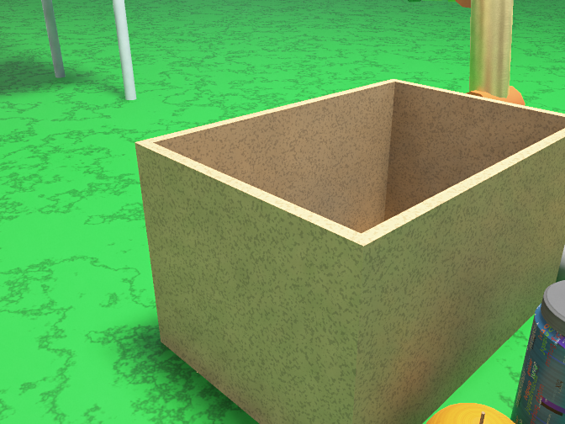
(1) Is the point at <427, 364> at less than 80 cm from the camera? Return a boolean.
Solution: True
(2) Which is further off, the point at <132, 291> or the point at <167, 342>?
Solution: The point at <132, 291>
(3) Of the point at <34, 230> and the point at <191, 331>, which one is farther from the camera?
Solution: The point at <34, 230>
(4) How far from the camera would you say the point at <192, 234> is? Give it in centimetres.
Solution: ~47 cm
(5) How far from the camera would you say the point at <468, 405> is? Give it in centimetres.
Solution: ~41 cm
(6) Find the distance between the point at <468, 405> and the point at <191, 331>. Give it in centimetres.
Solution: ~26 cm
